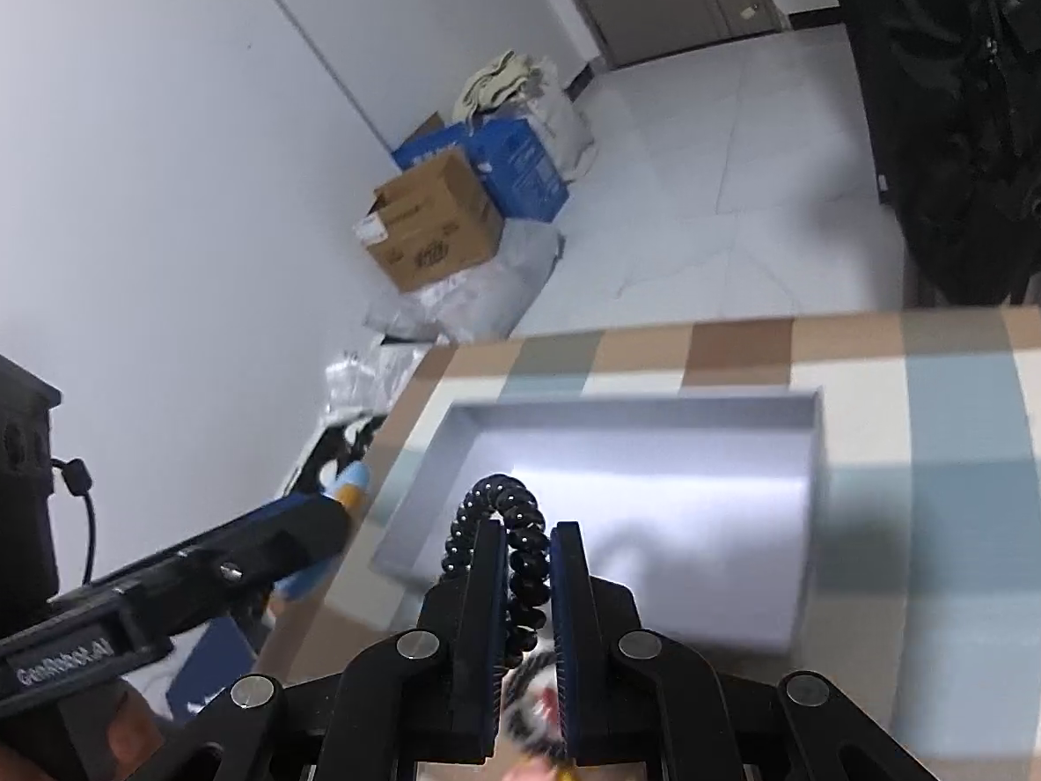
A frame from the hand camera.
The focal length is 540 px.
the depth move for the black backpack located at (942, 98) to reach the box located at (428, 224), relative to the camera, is farther
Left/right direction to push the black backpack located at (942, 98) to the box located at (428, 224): left.
